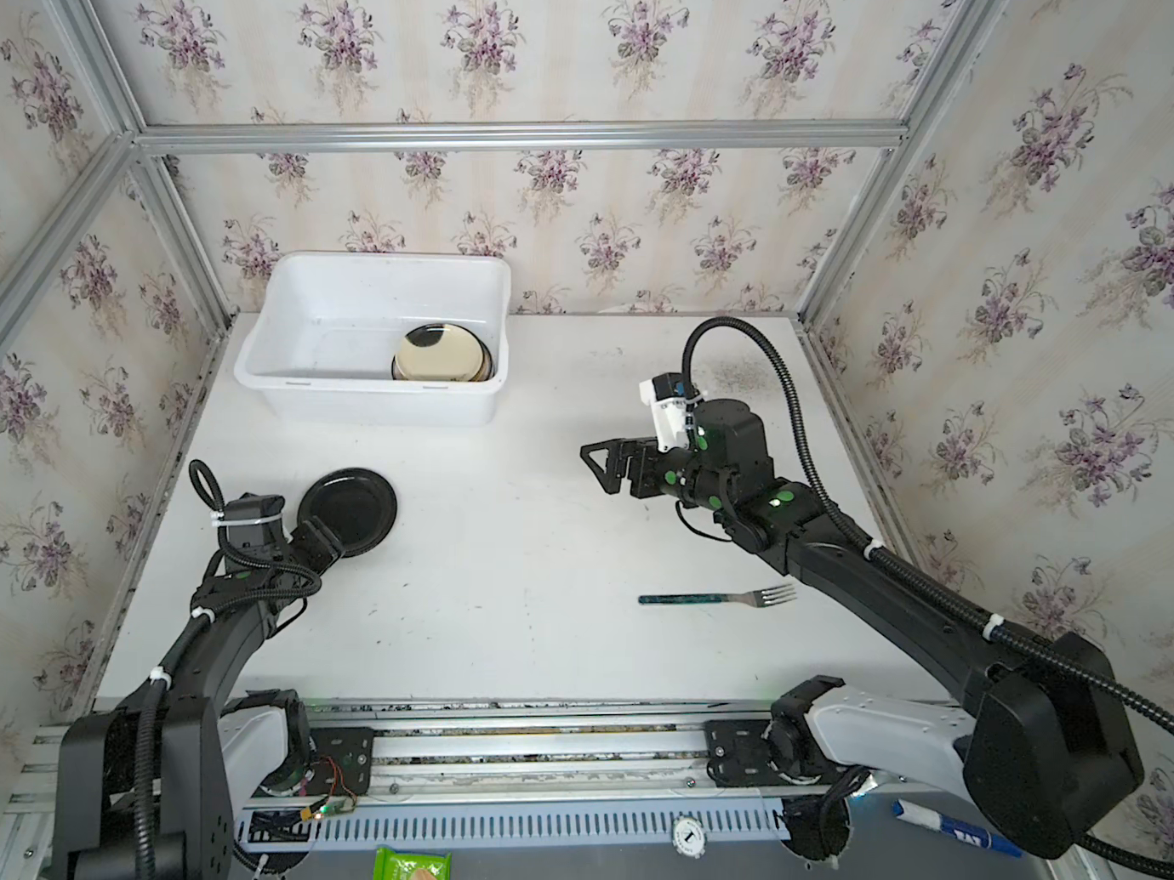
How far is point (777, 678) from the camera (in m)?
0.810
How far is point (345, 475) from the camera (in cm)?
98.3
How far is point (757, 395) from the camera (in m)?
1.128
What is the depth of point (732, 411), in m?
0.644
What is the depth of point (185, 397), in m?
1.149
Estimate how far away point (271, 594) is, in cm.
63.5
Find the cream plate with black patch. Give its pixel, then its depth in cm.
(431, 353), 110.3 cm
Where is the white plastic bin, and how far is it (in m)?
(318, 347), 1.190 m
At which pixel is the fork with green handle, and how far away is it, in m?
(772, 594), 0.872 m
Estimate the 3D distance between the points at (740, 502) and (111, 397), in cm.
88.7
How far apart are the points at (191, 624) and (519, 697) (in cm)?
42.7
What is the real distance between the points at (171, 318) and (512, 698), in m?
0.849
